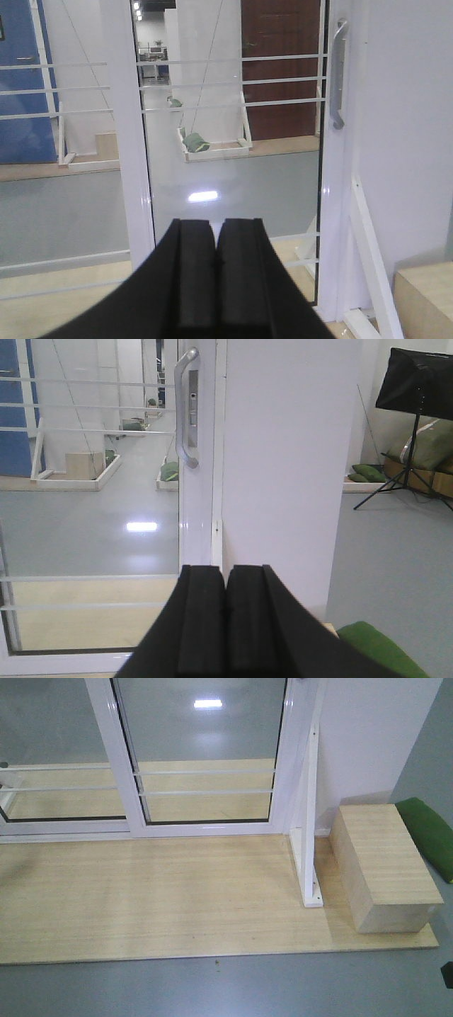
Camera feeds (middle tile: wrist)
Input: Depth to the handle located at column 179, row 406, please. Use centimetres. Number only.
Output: 102.4
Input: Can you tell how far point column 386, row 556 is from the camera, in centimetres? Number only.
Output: 249.9
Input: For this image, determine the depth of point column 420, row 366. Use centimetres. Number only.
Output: 340.6
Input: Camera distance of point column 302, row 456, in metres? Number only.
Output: 1.160
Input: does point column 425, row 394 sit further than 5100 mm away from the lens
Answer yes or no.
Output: No
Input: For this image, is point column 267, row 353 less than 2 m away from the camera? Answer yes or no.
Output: Yes
